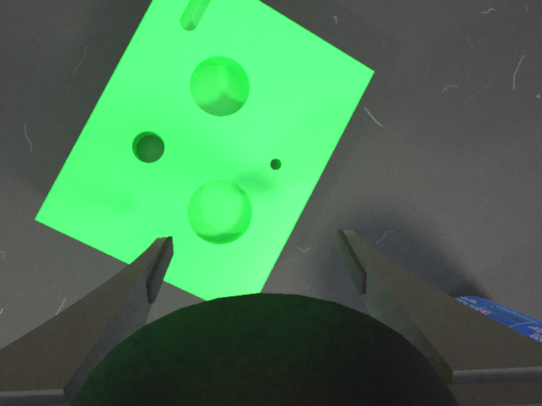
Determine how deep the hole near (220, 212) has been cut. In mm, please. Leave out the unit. 7
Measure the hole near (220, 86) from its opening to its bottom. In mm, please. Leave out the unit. 16
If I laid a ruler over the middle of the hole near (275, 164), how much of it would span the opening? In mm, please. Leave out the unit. 5
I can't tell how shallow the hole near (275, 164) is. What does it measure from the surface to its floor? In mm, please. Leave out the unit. 9
